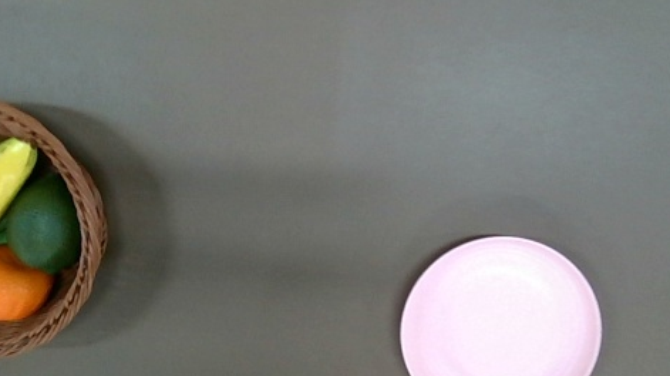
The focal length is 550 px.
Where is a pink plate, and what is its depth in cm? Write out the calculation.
Pixel: (500, 326)
Edge pixels: (410, 371), (590, 290)
Apparent span = sqrt((590 - 410)^2 + (371 - 290)^2) = 197 px
Actual span: about 19.7 cm
Distance from the camera = focal length * actual span / apparent span = 550 * 19.7 / 197 = 55.0 cm
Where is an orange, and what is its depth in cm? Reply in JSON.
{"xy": [0, 288], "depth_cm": 49.3}
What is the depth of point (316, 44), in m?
0.531
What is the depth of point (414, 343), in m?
0.554
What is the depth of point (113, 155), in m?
0.549
